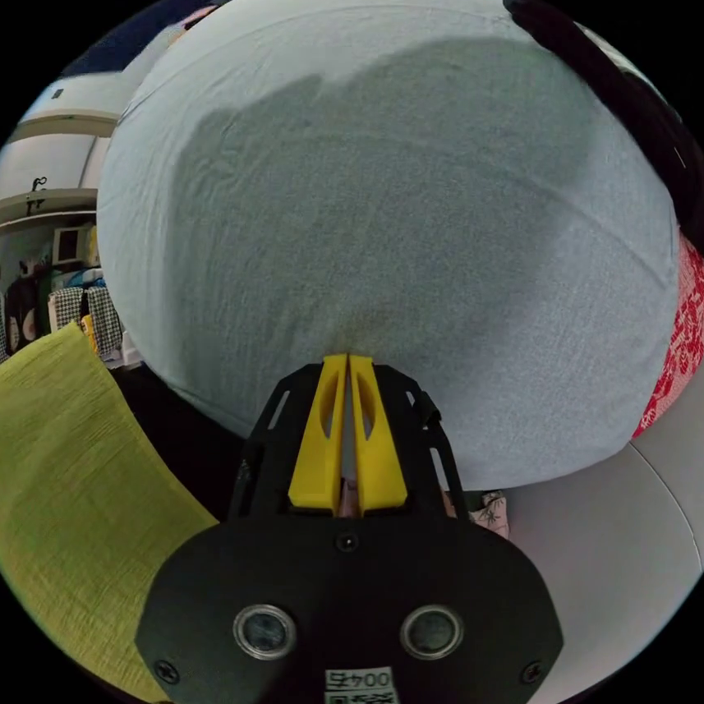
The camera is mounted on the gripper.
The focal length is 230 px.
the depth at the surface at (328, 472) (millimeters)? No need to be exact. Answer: about 63 mm
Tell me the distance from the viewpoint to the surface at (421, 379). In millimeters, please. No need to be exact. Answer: about 169 mm
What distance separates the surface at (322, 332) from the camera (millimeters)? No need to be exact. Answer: about 181 mm
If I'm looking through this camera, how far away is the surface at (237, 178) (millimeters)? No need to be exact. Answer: about 163 mm
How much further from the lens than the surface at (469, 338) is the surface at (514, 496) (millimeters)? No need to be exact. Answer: about 486 mm
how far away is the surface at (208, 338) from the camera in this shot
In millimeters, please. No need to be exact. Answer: about 215 mm
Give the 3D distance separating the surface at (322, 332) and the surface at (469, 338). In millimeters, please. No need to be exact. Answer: about 112 mm
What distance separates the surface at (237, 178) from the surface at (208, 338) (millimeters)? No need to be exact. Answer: about 162 mm
